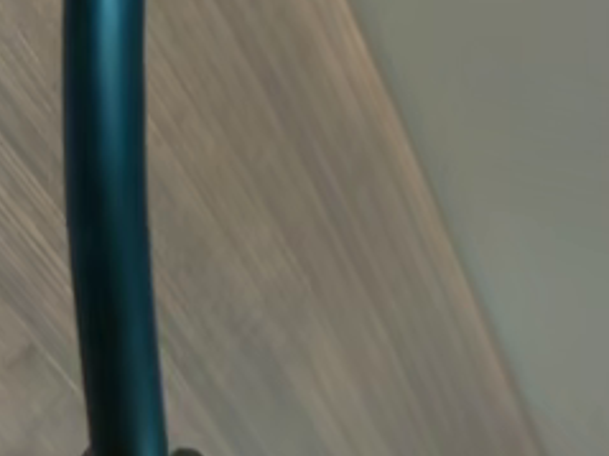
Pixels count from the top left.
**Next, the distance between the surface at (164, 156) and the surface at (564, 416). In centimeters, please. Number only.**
41.1

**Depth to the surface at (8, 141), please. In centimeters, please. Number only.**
31.2

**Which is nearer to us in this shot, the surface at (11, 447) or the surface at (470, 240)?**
surface at (11, 447)

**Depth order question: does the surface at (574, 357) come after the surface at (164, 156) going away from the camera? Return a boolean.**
True

